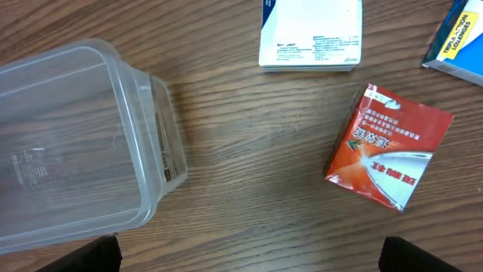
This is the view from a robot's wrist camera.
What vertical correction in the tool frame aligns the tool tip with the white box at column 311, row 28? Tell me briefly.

The gripper should go 70 mm up.

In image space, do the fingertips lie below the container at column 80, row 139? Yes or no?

Yes.

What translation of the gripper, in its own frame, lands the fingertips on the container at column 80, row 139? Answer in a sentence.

Move the gripper 186 mm to the left, 43 mm down and 209 mm forward.

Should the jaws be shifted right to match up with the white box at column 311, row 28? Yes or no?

yes

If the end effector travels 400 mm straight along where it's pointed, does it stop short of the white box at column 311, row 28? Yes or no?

no

